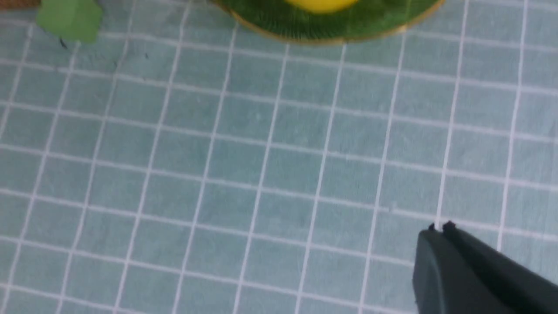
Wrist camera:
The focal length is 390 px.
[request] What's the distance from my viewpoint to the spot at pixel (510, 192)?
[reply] The depth is 31.3 cm.
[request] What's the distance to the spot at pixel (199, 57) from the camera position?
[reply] Close to 35.7 cm.
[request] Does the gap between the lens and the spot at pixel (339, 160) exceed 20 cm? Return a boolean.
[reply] true
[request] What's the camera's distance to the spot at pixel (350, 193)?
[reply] Approximately 32.4 cm.
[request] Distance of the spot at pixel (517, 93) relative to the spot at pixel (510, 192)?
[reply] Roughly 8.2 cm.
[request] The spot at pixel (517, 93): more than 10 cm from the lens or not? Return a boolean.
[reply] true
